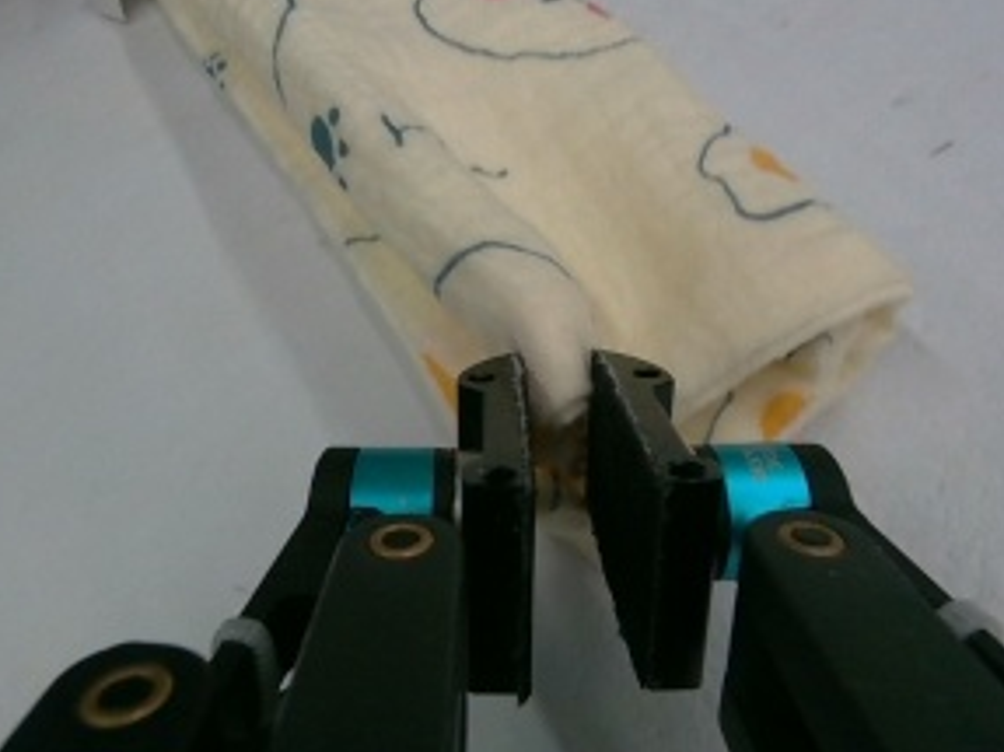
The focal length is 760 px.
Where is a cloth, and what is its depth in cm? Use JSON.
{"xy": [557, 218], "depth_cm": 13.9}
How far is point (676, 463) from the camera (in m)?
0.076
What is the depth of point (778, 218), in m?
0.109
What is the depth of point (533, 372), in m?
0.106
